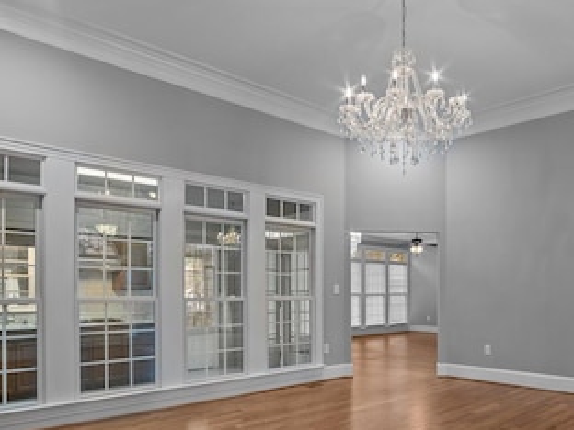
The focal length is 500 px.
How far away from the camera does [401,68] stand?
13.1 ft

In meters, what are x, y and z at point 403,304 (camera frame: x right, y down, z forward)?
(3.39, 2.59, 13.87)

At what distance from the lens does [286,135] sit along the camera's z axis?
21.3ft

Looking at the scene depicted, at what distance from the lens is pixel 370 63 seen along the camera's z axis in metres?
5.29

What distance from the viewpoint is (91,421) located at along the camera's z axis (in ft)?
15.7

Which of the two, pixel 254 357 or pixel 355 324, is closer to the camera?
pixel 254 357

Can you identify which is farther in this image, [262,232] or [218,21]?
[262,232]

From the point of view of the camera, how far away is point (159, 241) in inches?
216

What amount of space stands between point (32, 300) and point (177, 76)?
2579 millimetres

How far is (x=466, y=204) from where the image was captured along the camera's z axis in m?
6.40

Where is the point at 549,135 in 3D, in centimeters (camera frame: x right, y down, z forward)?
(313, -97, 559)

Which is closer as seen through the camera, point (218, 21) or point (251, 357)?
point (218, 21)

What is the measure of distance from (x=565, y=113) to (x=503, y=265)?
6.41 feet

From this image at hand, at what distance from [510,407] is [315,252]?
3116 millimetres

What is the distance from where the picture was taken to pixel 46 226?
16.1 feet

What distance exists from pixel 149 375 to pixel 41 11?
3349 mm

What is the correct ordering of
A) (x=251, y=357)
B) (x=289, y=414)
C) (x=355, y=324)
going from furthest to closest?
(x=355, y=324) > (x=251, y=357) > (x=289, y=414)

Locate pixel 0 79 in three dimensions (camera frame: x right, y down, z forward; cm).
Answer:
(-224, -105, 489)

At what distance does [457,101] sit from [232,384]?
3.82m

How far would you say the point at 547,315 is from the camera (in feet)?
17.5

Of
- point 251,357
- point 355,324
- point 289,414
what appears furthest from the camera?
point 355,324

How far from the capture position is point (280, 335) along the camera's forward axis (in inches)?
247

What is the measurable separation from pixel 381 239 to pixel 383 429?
9617mm
